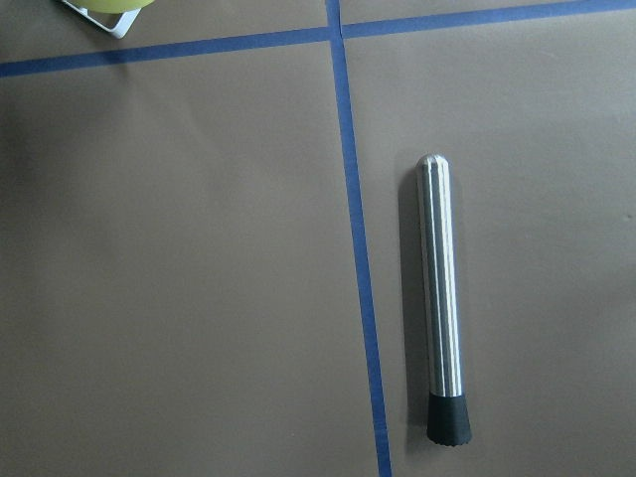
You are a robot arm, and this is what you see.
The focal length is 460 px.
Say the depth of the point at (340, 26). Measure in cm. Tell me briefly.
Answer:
The point at (340, 26) is at a depth of 33.4 cm.
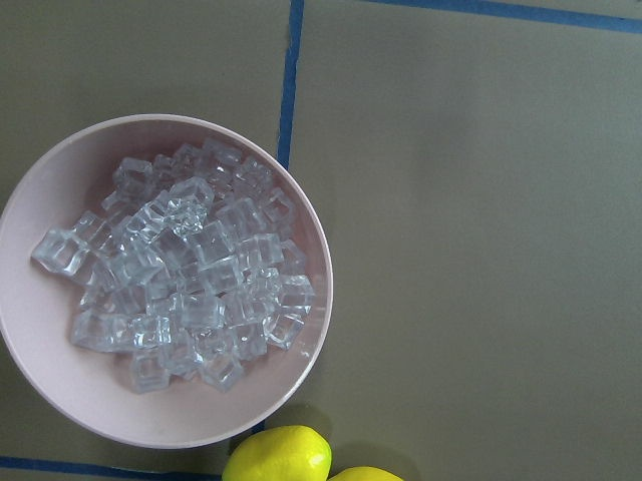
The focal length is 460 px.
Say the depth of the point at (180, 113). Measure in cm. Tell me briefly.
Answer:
The point at (180, 113) is at a depth of 35.7 cm.
